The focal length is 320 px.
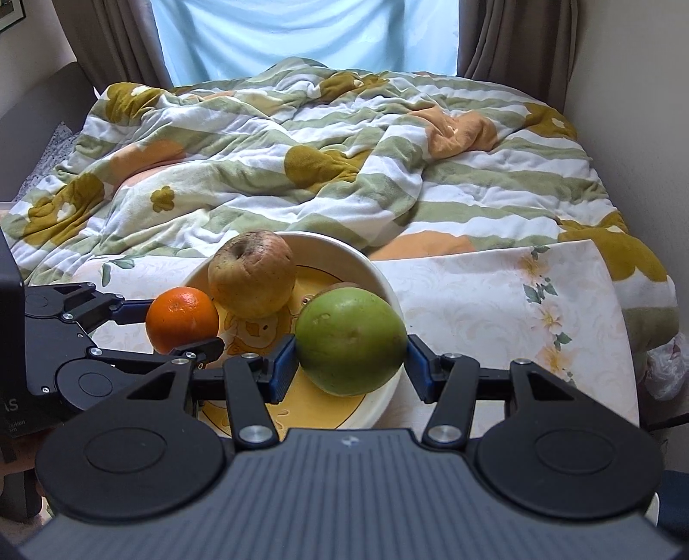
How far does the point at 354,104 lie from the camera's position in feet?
2.787

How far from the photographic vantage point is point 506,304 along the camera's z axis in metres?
0.261

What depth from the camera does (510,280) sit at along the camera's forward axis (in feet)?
0.915

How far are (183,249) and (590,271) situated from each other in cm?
66.2

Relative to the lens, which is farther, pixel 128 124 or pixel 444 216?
pixel 128 124

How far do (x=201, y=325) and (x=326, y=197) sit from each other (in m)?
0.398

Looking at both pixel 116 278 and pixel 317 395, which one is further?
pixel 116 278

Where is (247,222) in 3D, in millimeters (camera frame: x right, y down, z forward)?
(-195, -82, 598)

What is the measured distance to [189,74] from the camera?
1.212 metres

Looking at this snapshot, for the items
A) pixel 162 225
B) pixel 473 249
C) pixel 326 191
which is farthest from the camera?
pixel 162 225

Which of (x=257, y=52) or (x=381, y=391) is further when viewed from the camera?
(x=257, y=52)

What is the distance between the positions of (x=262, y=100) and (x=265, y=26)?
576 millimetres

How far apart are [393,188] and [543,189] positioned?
1.143 feet

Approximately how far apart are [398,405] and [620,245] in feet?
1.499

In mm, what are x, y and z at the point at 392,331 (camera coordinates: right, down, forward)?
(17, 26, 120)

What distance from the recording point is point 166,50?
1.045 meters

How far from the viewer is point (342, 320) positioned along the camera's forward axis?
11.8 centimetres

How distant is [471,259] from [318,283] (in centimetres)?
15.2

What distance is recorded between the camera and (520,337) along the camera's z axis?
0.788 feet

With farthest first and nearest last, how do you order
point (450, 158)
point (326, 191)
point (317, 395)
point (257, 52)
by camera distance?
point (257, 52) → point (450, 158) → point (326, 191) → point (317, 395)

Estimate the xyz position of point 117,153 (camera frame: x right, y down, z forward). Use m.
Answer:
(-0.657, -0.317, 0.697)

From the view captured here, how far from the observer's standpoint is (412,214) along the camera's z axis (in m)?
0.588

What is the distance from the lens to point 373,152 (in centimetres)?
62.0
